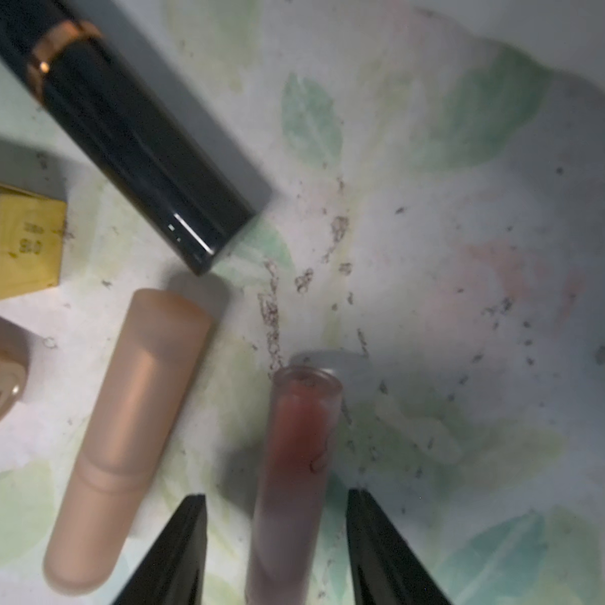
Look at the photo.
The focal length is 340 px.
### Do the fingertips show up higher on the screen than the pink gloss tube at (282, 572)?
yes

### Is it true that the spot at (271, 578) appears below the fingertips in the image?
yes

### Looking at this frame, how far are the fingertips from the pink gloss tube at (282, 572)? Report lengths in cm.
1.4 cm

